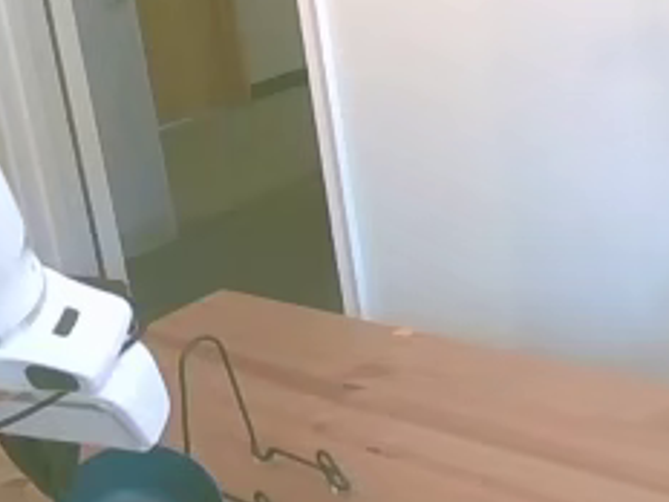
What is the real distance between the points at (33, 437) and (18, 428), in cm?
2.1
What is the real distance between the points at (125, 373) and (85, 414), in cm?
4.6
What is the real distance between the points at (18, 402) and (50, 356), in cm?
7.9
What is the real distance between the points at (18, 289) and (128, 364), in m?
0.087
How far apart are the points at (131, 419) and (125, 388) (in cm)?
2.3
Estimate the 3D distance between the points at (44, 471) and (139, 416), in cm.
13.5
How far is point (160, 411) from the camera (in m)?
0.741
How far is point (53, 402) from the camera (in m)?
0.730
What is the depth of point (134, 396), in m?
0.711
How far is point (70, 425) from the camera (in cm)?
73.9
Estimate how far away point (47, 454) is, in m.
0.785
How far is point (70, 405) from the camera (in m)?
0.728
